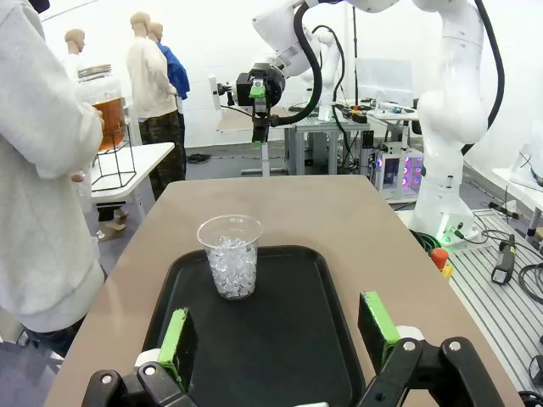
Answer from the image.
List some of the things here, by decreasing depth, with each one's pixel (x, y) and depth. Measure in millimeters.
mannequin: [177, 76]; 2272 mm
mannequin: [155, 105]; 1967 mm
mannequin: [74, 39]; 1722 mm
white side table: [146, 158]; 1115 mm
clear plastic cup: [229, 242]; 455 mm
black tray: [288, 343]; 373 mm

